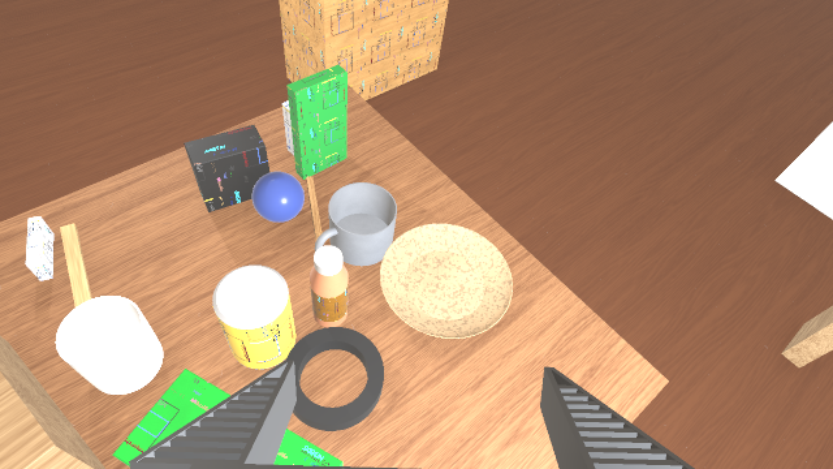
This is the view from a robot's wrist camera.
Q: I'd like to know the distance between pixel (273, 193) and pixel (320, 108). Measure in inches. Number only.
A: 5.0
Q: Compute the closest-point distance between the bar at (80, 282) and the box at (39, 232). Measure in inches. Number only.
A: 0.4
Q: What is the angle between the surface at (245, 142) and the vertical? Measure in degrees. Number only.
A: 89
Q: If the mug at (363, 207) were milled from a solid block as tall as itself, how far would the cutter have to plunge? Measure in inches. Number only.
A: 2.5
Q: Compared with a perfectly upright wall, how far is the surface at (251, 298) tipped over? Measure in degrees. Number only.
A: 90
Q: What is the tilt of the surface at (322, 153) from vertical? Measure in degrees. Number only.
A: 0
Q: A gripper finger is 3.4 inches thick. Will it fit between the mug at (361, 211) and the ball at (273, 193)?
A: Nope.
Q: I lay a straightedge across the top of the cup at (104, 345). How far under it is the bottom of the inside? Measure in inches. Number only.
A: 3.0
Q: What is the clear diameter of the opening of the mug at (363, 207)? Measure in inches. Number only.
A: 3.3
